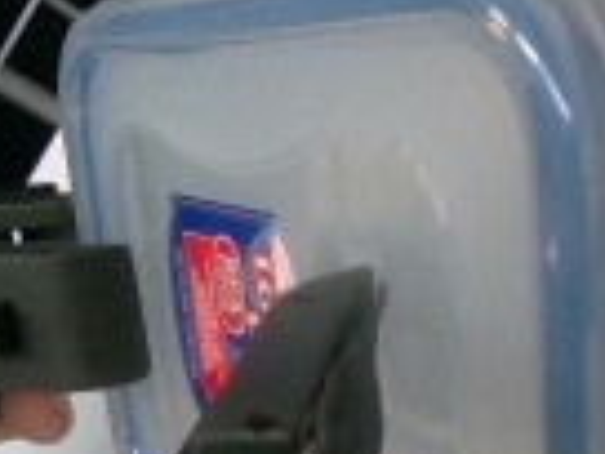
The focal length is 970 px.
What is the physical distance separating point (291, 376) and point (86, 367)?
9.1 cm

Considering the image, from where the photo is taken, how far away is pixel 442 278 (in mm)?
89

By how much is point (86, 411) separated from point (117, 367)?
22.7 centimetres

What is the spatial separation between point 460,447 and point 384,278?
0.063ft

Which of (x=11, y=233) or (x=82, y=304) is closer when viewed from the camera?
(x=82, y=304)

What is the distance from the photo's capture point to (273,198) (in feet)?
0.417

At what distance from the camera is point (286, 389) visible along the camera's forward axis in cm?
7.4

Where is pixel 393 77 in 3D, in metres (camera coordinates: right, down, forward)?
(0.009, -0.014, 0.094)

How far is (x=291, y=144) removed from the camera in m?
0.119

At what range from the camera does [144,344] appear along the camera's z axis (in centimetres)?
17.1

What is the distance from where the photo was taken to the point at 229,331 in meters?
0.146

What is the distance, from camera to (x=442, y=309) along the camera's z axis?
89 mm

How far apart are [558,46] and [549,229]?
1.4 centimetres

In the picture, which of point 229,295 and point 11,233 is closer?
point 229,295

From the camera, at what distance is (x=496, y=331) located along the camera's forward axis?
8.2cm

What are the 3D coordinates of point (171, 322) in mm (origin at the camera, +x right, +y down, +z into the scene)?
(-22, 17, 174)

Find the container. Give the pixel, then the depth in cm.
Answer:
(478,175), 8.3 cm

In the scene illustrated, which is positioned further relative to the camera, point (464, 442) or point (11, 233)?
point (11, 233)
